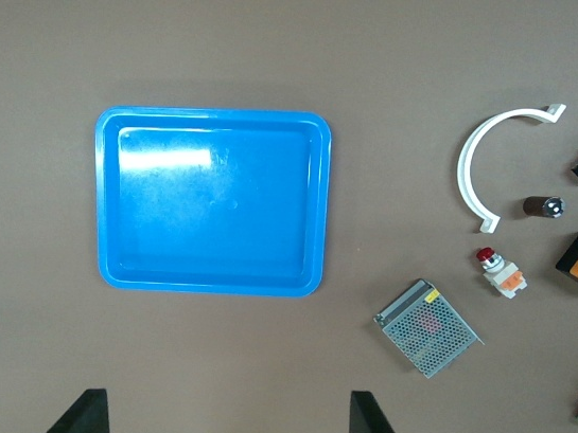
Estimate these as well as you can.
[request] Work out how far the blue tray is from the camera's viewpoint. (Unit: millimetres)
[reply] 600
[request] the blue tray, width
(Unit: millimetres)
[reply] 334
